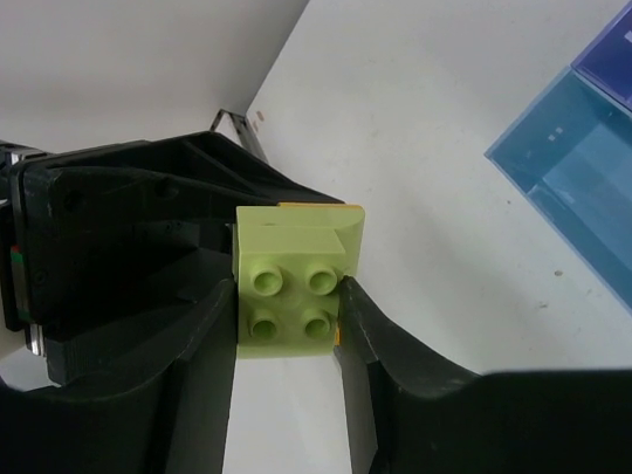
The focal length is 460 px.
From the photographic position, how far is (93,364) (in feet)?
0.572

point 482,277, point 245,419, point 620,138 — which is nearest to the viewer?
point 620,138

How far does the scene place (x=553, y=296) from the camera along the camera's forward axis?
13.66 inches

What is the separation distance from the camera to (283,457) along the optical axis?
56.1 centimetres

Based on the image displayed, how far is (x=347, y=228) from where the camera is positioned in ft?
0.526

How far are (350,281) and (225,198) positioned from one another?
0.071 m

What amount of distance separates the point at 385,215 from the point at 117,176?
1.186 ft

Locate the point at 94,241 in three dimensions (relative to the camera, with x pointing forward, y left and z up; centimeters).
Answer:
(17.8, 8.7, -0.2)

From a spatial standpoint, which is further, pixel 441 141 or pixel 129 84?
pixel 129 84

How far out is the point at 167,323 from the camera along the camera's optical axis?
0.632ft

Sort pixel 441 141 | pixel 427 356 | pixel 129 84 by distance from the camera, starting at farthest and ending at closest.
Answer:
pixel 129 84
pixel 441 141
pixel 427 356

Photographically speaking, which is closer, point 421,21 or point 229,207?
point 229,207

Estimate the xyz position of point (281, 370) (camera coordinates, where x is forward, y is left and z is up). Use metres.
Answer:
(0.589, 0.044, -0.169)

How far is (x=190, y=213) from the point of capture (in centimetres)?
17.9

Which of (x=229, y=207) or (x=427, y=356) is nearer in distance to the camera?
(x=427, y=356)

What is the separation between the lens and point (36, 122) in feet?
2.360

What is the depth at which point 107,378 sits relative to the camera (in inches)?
2.86

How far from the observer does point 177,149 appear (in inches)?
8.01

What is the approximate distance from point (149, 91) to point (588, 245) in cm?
69.2

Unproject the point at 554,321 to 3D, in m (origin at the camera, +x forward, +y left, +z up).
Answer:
(0.344, -0.176, -0.062)

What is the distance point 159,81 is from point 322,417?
57.9cm

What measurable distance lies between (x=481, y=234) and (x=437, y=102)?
14.5cm

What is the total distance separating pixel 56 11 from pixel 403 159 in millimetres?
525
